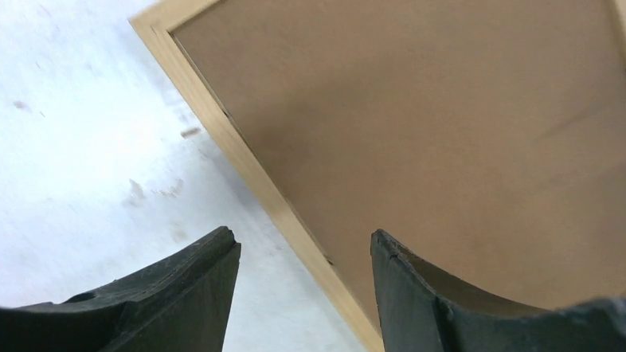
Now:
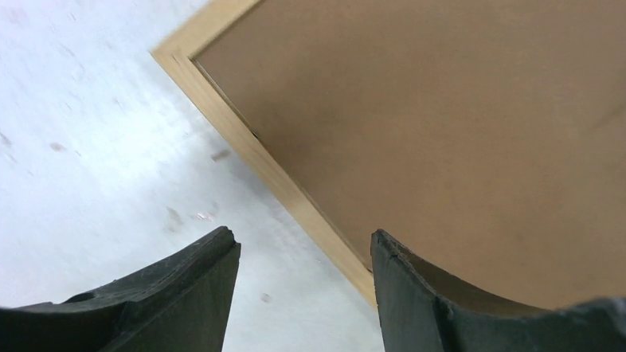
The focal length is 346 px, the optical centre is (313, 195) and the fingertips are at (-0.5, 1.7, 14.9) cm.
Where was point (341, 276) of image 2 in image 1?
[313, 283]
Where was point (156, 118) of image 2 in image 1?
[130, 89]
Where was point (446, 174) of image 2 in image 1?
[412, 177]
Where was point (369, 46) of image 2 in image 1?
[343, 43]
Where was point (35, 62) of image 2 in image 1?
[8, 16]
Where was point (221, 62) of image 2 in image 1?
[200, 41]
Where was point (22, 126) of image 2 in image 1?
out of view
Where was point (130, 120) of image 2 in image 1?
[103, 87]
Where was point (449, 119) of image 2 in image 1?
[416, 123]
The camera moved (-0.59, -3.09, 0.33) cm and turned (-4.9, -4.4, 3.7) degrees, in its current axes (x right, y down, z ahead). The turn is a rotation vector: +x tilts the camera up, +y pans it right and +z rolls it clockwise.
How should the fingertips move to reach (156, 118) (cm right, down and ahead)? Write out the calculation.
Same point in image 1: (130, 89)
Lens distortion: small
Without the rotation = (130, 89) rotated by (4.9, 4.4, -3.7) degrees = (151, 72)
Shift in y = 72 - 118 = -46 px
Pixels from centre = 72 - 195 = -123 px
Depth = (focal length * move down - pixels from centre * move ahead) / shift = (346 * (-3.09) - (-123) * 0.33) / (-46) = (-1069.14 - (-40.59)) / (-46) = -1028.55 / (-46) = 22.4 cm
Right of the camera = (x - centre x) * depth / focal length = (156 - 313) * 22.4 / 346 = -10.2 cm
Down from the camera = (y - centre y) * depth / focal length = (118 - 195) * 22.4 / 346 = -5.0 cm
From the fingertips = (right, down, depth) - fingertips = (-10.2, -5.0, 22.4) - (-0.5, 1.7, 14.9) = (-9.7, -6.7, 7.5) cm
If I closed now, would that point be between the fingertips? no
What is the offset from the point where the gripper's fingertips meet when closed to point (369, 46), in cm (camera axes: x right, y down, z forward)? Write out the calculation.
Same point in image 1: (343, 43)
Lens distortion: small
Without the rotation = (343, 43) rotated by (4.9, 4.4, -3.7) degrees = (360, 2)
Shift in y = 2 - 46 = -44 px
Pixels from centre = 2 - 195 = -193 px
Depth = (focal length * move down - pixels from centre * move ahead) / shift = (346 * (-3.09) - (-193) * 0.33) / (-44) = (-1069.14 - (-63.69)) / (-44) = -1005.45 / (-44) = 22.9 cm
Right of the camera = (x - centre x) * depth / focal length = (369 - 313) * 22.9 / 346 = 3.7 cm
Down from the camera = (y - centre y) * depth / focal length = (46 - 195) * 22.9 / 346 = -9.9 cm
From the fingertips = (right, down, depth) - fingertips = (3.7, -9.9, 22.9) - (-0.5, 1.7, 14.9) = (4.2, -11.6, 8.0) cm
If I closed now, would that point be between the fingertips? no
